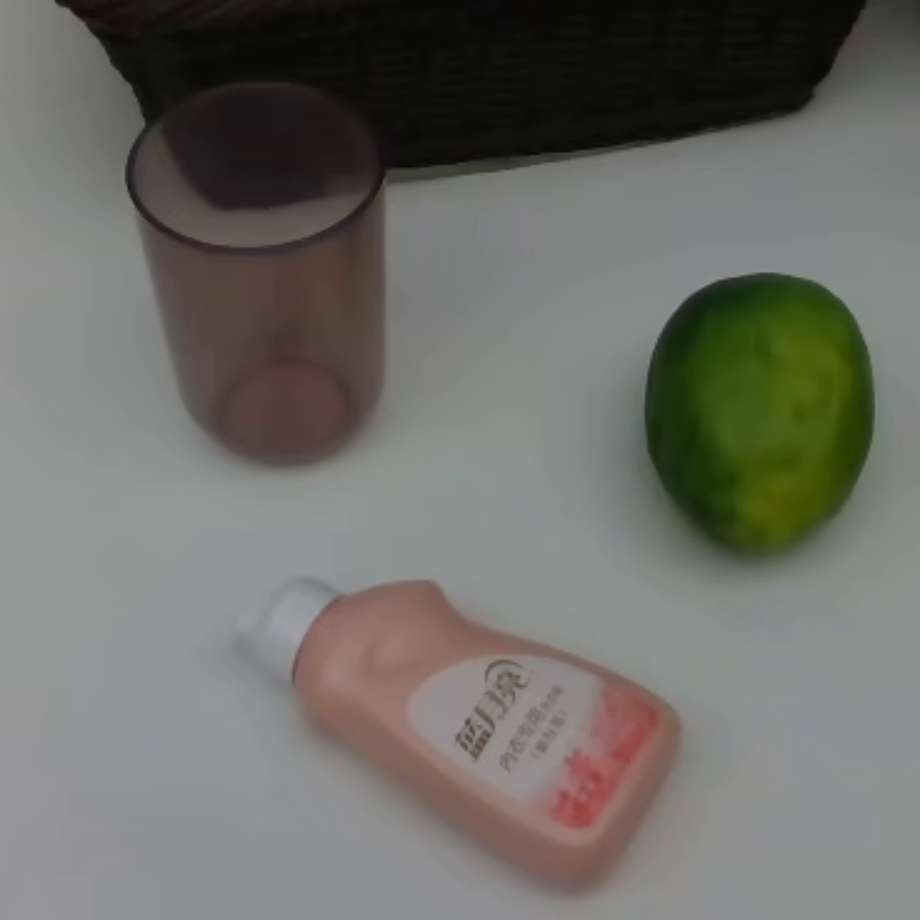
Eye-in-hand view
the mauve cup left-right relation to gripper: left
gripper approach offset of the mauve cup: 27.9 centimeters
